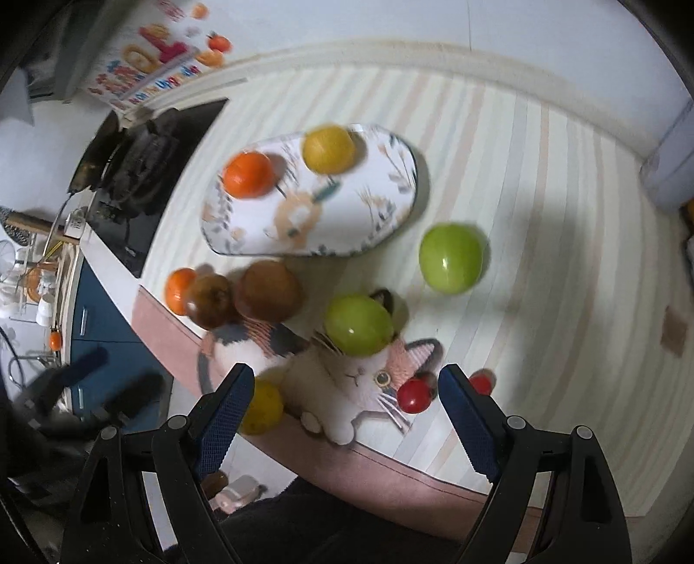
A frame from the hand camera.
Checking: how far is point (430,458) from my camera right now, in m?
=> approx. 0.221 m
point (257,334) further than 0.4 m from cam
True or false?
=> false
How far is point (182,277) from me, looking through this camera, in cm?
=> approx. 29.6 cm
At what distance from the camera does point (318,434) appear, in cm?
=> approx. 26.0 cm
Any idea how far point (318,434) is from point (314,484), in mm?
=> approx. 70 mm
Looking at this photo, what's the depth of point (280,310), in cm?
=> approx. 24.5 cm
